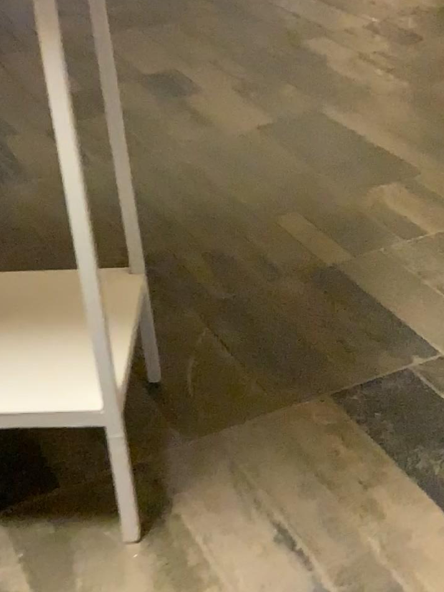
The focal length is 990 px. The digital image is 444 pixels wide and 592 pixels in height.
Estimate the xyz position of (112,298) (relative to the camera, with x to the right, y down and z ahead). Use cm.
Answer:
(-21, 1, 193)

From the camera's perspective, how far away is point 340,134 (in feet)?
10.5

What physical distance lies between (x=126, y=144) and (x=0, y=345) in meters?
1.54

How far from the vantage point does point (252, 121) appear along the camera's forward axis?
10.9ft

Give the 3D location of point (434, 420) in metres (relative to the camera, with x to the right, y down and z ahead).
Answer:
(0.42, 0.25, 2.02)

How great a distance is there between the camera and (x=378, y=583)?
1.68 meters

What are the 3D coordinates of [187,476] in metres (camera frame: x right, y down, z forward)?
(-0.07, 0.34, 1.92)

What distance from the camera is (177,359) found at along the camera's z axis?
7.29 feet

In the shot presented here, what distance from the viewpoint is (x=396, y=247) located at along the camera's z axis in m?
2.60

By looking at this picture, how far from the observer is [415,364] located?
2185 mm

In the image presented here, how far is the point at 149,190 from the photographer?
2.93 metres

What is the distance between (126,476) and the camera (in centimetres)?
176

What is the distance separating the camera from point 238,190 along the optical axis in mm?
2894
